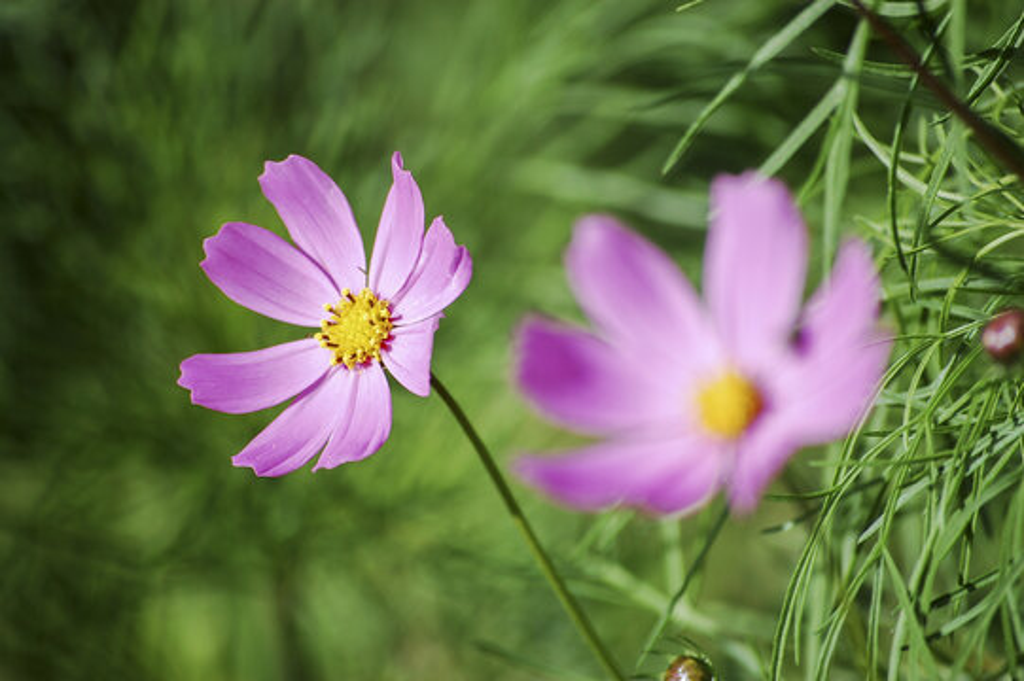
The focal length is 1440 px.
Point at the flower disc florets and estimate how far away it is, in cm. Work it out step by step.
Position in the image: (356, 328)
Endpoints: (334, 364), (377, 297)
Span in pixels = sqrt((377 - 334)^2 + (364 - 297)^2) = 80 px
True span: about 1.7 cm
Depth = focal length * true span / span in pixels = 1440 * 1.7 / 80 = 30.6 cm
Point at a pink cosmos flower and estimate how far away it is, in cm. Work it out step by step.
Position in the image: (699, 360)
Endpoints: (517, 462), (873, 269)
Span in pixels = sqrt((873 - 517)^2 + (462 - 269)^2) = 405 px
True span: about 6.6 cm
Depth = focal length * true span / span in pixels = 1440 * 6.6 / 405 = 23.5 cm
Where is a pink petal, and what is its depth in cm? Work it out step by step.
Position in the image: (631, 475)
Endpoints: (521, 477), (720, 473)
Span in pixels = sqrt((720 - 521)^2 + (477 - 473)^2) = 199 px
True span: about 3.1 cm
Depth = focal length * true span / span in pixels = 1440 * 3.1 / 199 = 22.4 cm
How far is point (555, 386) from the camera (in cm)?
23.5
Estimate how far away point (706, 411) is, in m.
0.241
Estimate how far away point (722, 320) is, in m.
0.244
